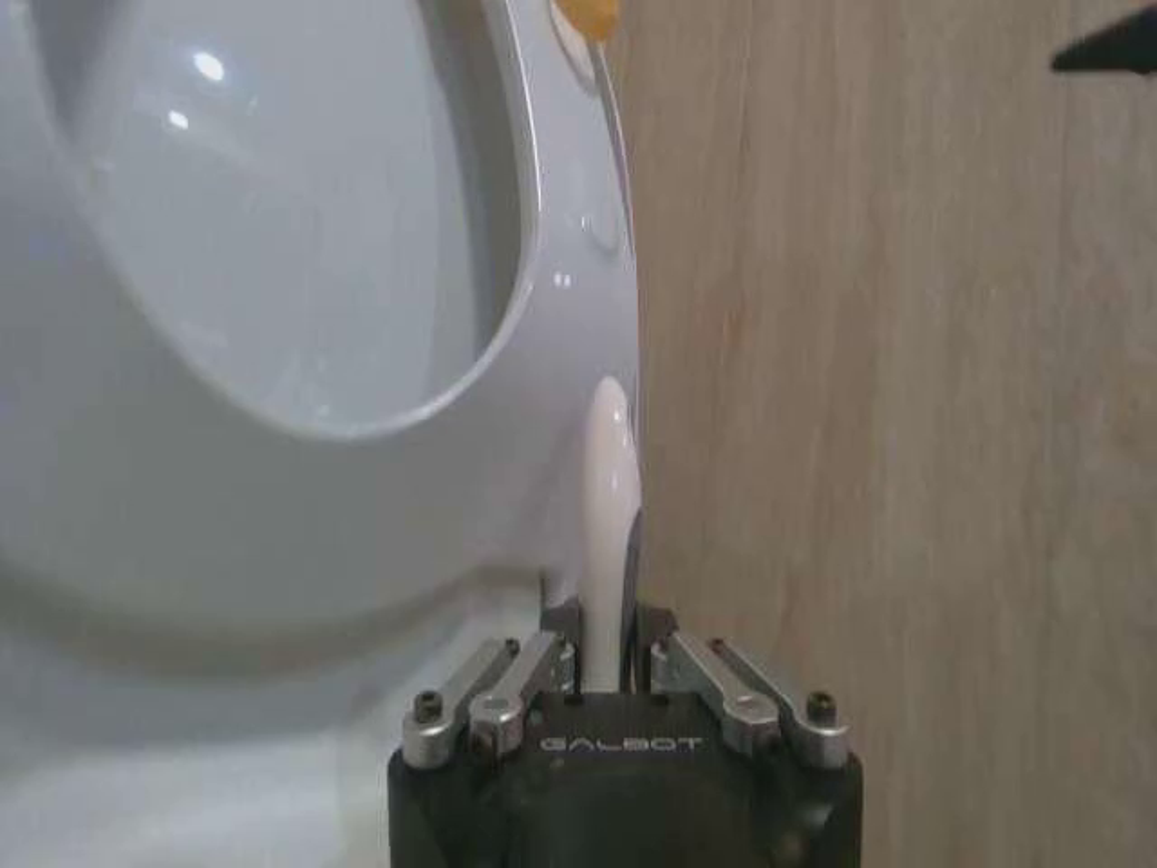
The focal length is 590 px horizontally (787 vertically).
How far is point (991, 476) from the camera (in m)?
0.498
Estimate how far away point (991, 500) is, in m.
0.496
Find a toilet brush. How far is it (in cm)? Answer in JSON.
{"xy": [604, 525], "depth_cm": 20.0}
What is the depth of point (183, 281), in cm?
27.1
